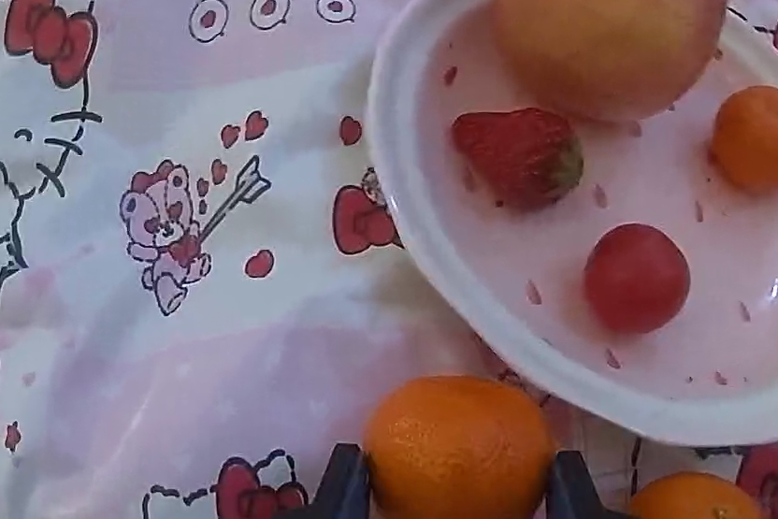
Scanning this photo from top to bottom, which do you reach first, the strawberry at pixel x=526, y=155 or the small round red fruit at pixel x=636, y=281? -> The strawberry
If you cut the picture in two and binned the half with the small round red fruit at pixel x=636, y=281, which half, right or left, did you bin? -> Right
